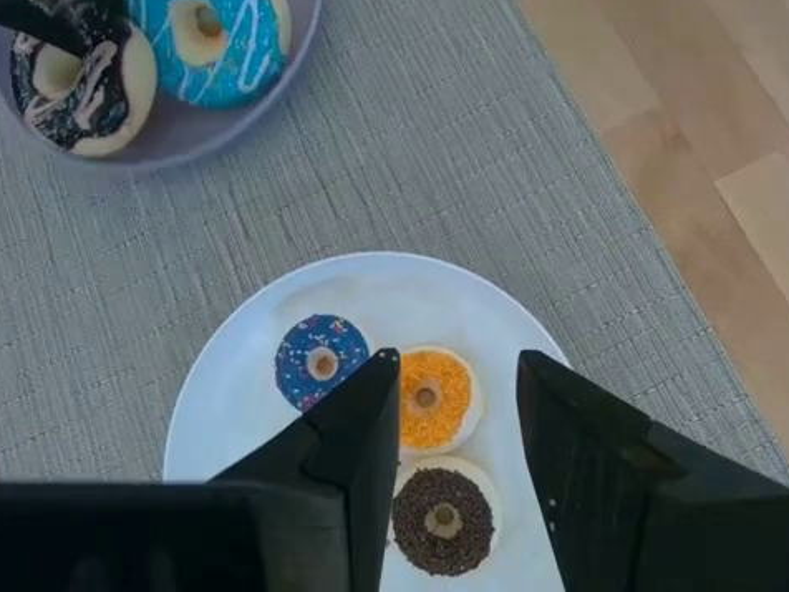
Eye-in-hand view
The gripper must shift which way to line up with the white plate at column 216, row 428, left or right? For the white plate at column 216, row 428, it's left.
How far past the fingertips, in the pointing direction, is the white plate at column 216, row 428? Roughly 0.124 metres.
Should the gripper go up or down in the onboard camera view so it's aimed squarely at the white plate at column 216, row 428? Down, in the camera frame.
